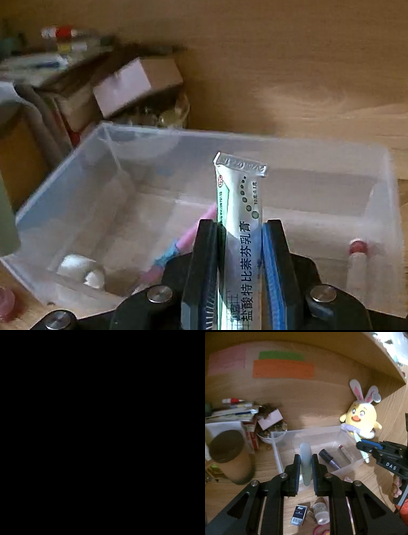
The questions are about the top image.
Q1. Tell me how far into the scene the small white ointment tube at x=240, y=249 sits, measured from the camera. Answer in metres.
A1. About 0.113 metres from the camera.

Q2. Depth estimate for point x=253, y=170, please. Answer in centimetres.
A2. Point x=253, y=170 sits about 12.9 centimetres away.

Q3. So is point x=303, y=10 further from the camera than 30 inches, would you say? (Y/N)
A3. N

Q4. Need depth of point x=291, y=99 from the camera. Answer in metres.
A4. Close to 0.344 metres.

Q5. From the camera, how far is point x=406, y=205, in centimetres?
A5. Maybe 26.6 centimetres.

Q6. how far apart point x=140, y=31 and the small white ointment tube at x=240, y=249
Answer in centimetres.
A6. About 32.1 centimetres, straight-line.

